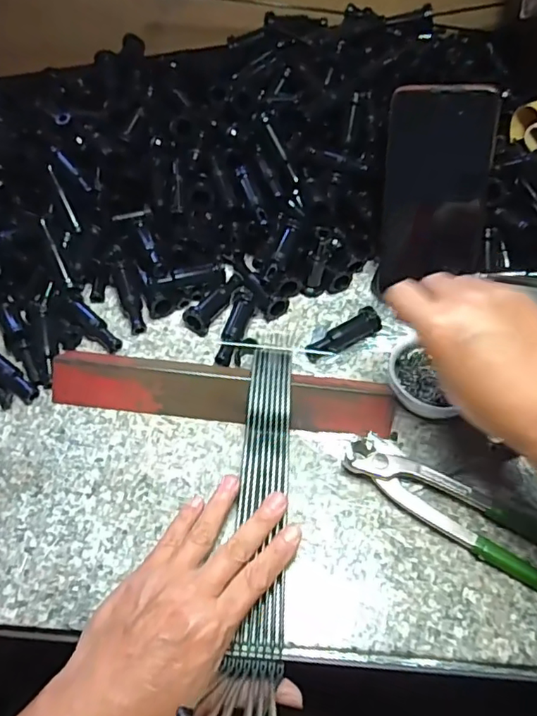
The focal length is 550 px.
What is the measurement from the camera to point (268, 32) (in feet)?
1.967

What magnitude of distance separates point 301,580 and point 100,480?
6.23 inches

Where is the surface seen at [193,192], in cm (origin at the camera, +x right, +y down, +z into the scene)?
(-6.6, -14.6, 48.2)

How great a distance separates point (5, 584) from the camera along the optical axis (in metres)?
0.355

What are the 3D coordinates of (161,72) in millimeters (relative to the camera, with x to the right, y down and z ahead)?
(-116, -308, 594)

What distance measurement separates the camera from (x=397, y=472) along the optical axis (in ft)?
1.287

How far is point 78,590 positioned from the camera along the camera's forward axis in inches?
13.93

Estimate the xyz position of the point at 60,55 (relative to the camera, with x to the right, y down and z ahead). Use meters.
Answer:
(-0.252, -0.366, 0.664)

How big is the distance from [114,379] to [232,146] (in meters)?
0.252

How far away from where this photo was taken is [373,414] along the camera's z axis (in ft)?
1.391

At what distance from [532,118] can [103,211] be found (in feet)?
1.359

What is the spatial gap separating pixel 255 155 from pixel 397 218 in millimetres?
151

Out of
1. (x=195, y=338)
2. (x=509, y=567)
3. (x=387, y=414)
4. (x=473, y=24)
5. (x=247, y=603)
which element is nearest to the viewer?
(x=247, y=603)

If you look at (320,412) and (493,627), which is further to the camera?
(320,412)

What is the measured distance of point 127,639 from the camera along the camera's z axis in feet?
1.023

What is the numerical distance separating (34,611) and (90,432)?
0.127m

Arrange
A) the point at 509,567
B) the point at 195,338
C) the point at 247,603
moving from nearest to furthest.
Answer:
the point at 247,603
the point at 509,567
the point at 195,338

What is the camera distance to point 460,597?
0.358m

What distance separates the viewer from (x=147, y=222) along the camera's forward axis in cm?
50.6

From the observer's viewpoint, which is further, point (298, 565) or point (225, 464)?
point (225, 464)

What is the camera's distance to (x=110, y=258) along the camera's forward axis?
489 mm

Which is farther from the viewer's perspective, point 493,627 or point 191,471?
point 191,471

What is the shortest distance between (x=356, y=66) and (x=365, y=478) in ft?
1.353
